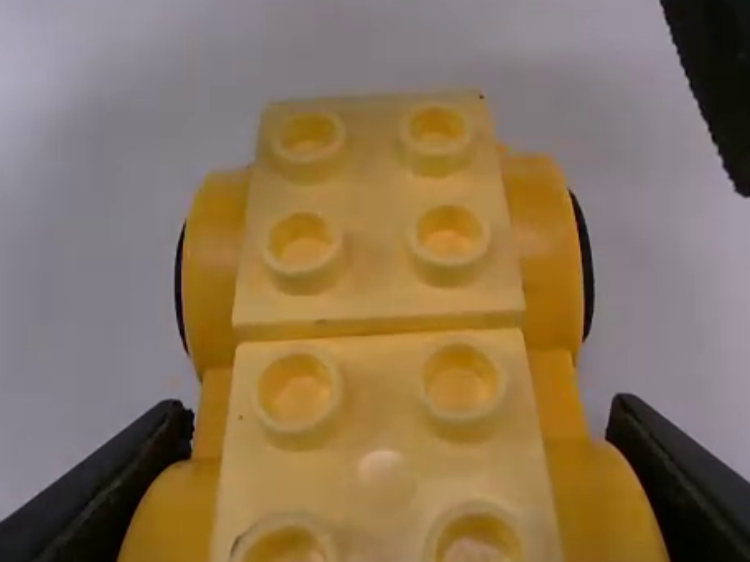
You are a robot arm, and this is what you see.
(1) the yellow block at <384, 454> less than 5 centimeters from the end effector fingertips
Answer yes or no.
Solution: yes
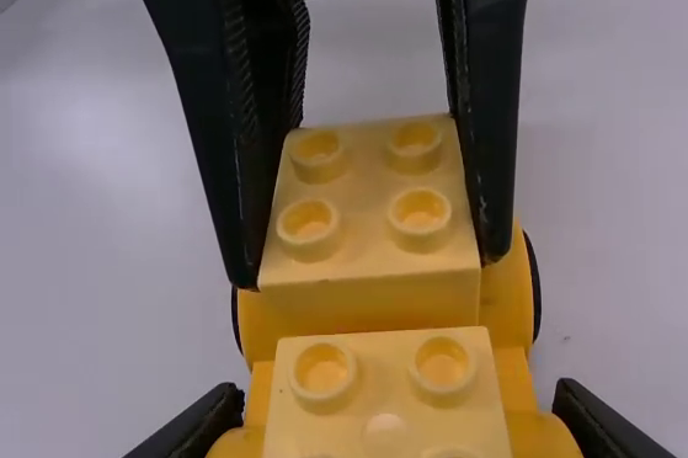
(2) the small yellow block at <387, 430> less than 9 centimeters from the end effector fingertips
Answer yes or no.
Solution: yes
